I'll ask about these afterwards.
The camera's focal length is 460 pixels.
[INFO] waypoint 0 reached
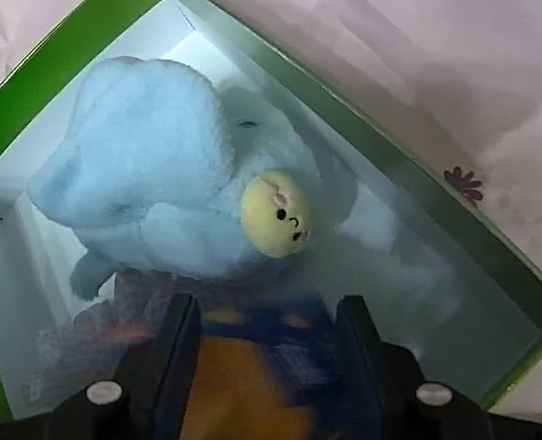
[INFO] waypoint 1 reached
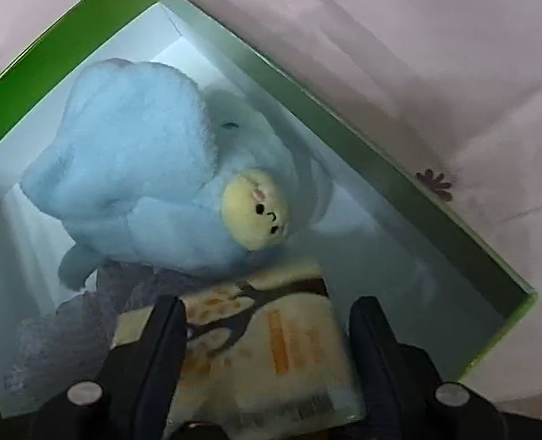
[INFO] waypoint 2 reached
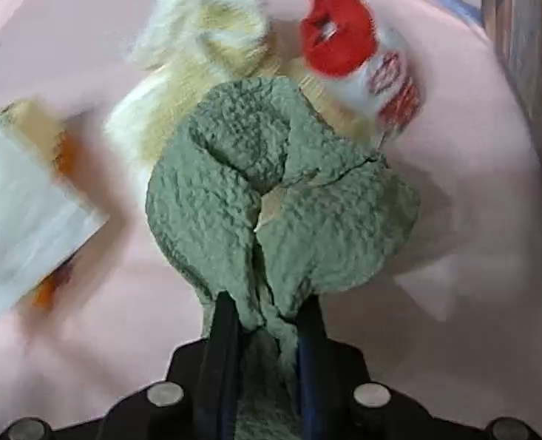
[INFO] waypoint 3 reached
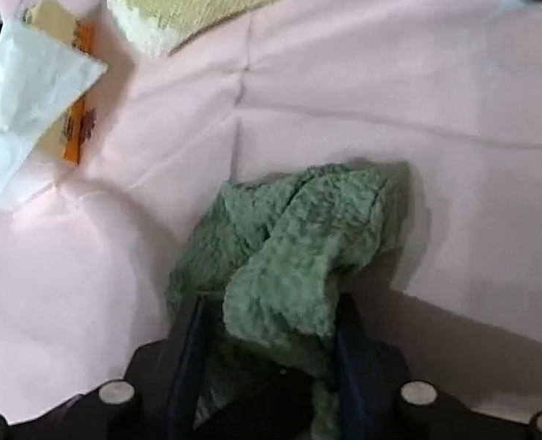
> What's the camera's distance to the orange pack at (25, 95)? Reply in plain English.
Roughly 21.7 cm.
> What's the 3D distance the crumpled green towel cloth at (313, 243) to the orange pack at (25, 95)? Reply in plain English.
Looks like 19.6 cm.
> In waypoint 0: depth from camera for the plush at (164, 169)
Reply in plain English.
It's 13.6 cm away.
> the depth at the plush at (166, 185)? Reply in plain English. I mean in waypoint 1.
Approximately 15.0 cm.
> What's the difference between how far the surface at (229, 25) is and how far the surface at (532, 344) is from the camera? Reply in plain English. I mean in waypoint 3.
9.8 cm more distance.
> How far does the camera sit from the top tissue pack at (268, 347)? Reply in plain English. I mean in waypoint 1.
The camera is 11.9 cm from the top tissue pack at (268, 347).
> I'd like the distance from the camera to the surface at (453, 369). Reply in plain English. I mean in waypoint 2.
14.0 cm.
